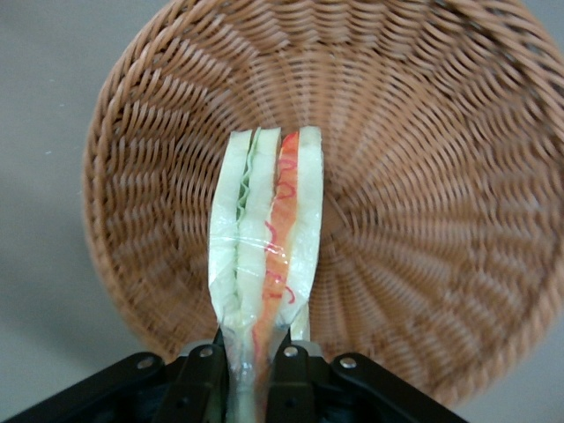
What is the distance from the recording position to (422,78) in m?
0.21

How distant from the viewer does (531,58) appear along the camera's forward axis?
0.16 m

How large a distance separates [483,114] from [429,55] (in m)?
0.05

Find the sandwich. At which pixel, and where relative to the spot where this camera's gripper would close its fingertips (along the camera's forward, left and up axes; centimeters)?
(267, 256), offset (-1.9, -0.5, 3.6)

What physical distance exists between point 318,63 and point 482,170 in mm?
126

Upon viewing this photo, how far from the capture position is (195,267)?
0.26 metres

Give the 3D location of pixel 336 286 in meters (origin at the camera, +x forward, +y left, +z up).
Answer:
(0.257, -0.039, -0.053)

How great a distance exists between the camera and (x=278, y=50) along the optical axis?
0.21 metres

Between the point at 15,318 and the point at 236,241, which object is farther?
the point at 15,318

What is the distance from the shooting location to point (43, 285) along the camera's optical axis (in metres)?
0.29

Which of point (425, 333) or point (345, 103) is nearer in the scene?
point (345, 103)

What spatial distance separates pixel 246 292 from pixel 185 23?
138mm

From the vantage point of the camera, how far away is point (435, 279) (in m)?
0.25

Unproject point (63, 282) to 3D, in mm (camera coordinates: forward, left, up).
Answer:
(293, 191, -57)

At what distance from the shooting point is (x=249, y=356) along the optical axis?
0.13 m

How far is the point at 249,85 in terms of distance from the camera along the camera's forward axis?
0.22 m

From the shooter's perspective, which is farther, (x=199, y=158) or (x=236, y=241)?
(x=199, y=158)

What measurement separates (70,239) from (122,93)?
153 mm
